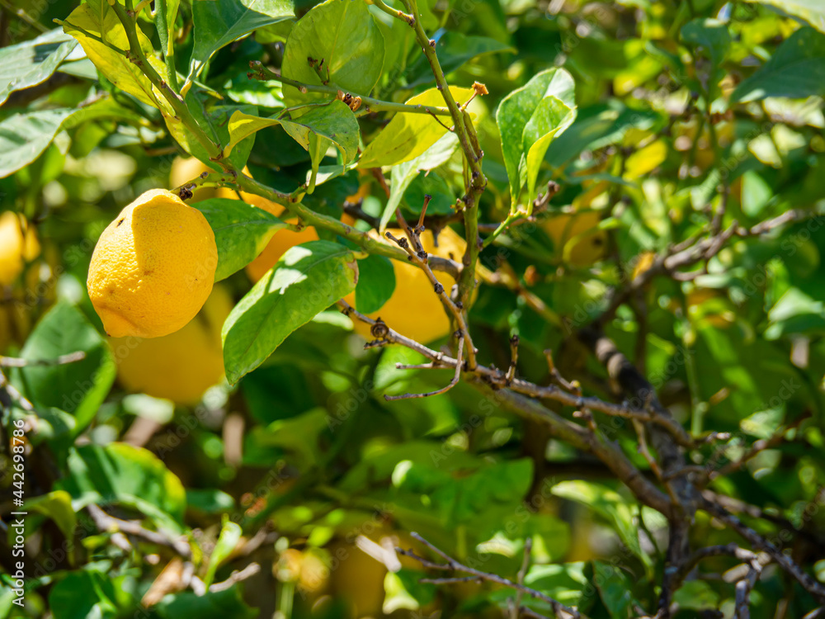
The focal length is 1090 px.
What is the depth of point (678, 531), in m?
0.732
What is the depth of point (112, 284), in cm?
53.7
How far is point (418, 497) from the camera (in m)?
0.813
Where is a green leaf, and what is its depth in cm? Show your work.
Position in the image: (285, 302)
Opposite edges: (224, 361), (345, 248)
Apparent size = √((345 − 224)² + (361 − 248)²) = 166 px
Physical size ≈ 8.5 cm
Distance from the camera = focal length × physical size ÷ apparent size = 1090 × 8.5 ÷ 166 = 55.8 cm
